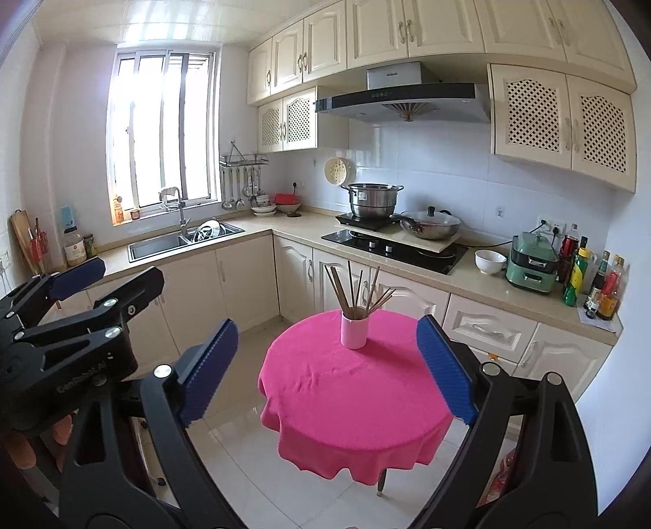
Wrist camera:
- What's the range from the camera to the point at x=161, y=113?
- About 142.6 centimetres
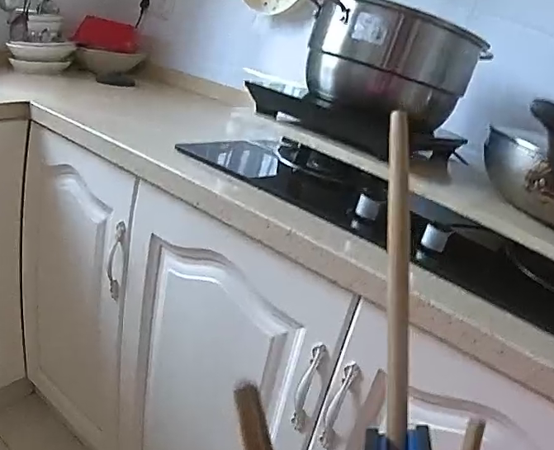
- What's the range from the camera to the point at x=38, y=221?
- About 101.6 centimetres
